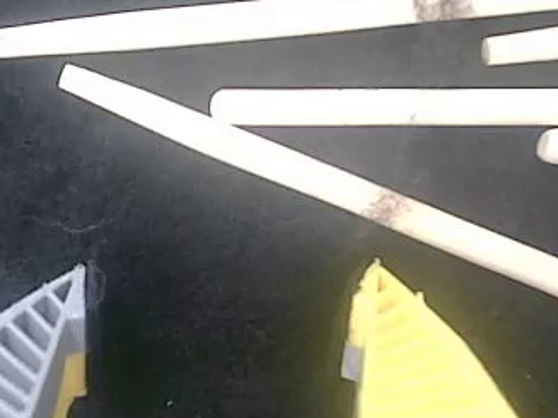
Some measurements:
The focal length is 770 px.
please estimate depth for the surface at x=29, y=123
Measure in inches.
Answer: Approximately 4.1 in.
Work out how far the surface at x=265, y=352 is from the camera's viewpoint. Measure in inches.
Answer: Approximately 4.3 in.
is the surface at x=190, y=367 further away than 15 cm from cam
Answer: No.
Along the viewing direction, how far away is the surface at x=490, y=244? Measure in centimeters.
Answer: Approximately 11.0 cm.
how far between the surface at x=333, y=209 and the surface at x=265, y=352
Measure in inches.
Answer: Approximately 0.9 in.
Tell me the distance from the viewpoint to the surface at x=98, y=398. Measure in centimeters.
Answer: Approximately 10.8 cm.
